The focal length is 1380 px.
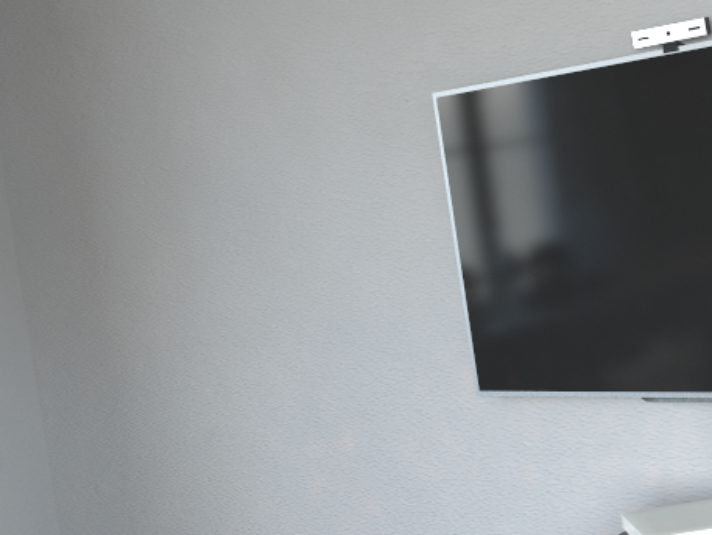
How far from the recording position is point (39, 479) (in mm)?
3867

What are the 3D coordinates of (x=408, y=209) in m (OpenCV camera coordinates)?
(0.11, -0.12, 2.87)

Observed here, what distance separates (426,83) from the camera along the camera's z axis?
279 cm

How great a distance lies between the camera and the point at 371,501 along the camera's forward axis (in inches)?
121

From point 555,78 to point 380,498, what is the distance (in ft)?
3.41

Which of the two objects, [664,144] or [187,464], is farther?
[187,464]

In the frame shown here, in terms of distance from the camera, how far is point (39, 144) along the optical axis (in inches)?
145

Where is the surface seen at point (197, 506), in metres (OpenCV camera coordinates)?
(-0.40, 0.60, 3.48)

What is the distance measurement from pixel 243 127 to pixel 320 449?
2.48ft

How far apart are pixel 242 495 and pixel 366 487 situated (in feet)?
1.37

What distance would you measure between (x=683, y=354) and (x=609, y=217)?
27 centimetres

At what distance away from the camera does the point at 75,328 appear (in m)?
3.71

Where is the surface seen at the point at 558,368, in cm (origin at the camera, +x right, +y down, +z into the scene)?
(38, 19, 263)

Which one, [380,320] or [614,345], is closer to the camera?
[614,345]

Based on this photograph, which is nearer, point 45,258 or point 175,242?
point 175,242

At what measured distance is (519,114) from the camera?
2601 millimetres

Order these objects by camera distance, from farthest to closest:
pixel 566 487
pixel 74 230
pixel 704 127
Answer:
pixel 74 230 → pixel 566 487 → pixel 704 127

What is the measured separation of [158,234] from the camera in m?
3.42

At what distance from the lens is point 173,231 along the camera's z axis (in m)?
3.38

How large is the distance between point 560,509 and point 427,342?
43 cm

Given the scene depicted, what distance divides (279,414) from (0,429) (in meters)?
0.98

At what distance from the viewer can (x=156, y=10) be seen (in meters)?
3.30

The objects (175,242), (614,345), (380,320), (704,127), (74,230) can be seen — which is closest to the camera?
(704,127)
